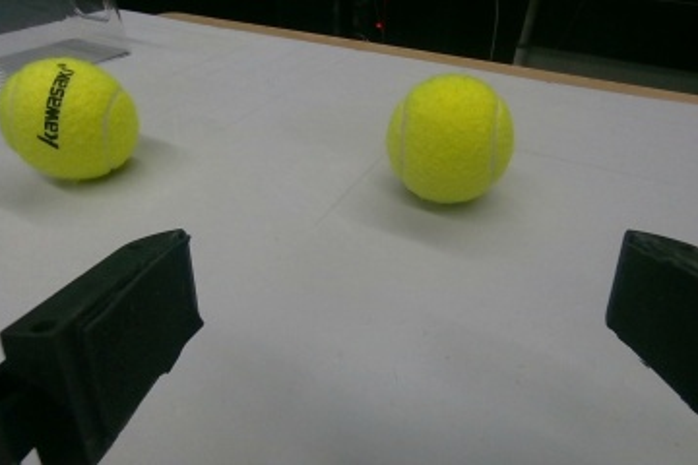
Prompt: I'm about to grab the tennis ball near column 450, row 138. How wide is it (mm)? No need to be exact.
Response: Around 61 mm.

